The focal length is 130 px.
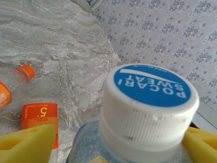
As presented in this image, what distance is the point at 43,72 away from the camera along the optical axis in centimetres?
31.1

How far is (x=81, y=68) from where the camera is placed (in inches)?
16.19

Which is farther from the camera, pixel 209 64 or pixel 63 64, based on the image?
pixel 209 64

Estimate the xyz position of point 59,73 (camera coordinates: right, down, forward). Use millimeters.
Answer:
(-130, -20, 344)

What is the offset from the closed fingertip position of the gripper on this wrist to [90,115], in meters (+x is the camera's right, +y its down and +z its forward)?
(-0.056, 0.058, 0.274)

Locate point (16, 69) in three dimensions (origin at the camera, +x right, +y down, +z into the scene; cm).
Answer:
(-17.0, -2.1, 23.8)

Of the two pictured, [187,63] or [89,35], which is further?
[187,63]

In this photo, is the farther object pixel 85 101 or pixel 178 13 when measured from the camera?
pixel 178 13

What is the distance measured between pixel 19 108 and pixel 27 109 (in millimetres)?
51

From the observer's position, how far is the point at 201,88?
556 millimetres

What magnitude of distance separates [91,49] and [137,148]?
458 millimetres

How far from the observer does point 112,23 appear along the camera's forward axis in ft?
2.13

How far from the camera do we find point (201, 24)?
0.49m

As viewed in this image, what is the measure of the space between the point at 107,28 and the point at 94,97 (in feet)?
1.36

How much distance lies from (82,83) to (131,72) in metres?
0.34

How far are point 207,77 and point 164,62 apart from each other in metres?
0.18

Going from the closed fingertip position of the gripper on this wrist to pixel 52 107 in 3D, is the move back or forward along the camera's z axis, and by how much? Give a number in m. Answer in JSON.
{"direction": "forward", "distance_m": 0.140}

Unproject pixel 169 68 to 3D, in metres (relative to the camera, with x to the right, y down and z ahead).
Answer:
(0.265, -0.058, 0.594)

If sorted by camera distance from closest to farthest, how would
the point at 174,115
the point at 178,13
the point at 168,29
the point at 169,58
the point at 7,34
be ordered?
the point at 174,115, the point at 7,34, the point at 178,13, the point at 168,29, the point at 169,58

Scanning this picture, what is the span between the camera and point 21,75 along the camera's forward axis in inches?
9.48

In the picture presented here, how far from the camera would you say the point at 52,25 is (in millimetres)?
385

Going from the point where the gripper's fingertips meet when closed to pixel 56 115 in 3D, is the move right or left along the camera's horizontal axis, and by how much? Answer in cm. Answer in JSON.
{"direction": "left", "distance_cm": 9.8}

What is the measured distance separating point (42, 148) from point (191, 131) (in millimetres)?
89

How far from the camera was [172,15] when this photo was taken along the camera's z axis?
20.51 inches

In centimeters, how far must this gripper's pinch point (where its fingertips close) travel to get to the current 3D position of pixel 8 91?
19.4

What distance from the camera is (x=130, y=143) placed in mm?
56

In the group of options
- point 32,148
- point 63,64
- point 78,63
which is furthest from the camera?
point 78,63
